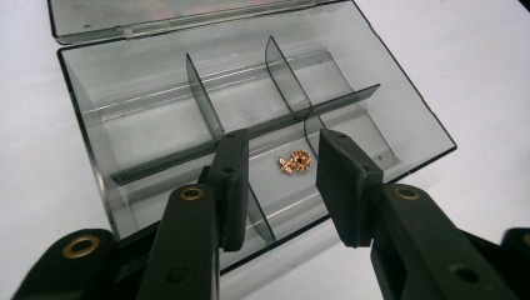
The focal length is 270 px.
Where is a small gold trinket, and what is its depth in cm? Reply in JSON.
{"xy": [295, 163], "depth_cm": 17.7}
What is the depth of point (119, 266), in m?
0.059
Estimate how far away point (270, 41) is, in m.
0.187
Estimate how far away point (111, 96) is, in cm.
16.3
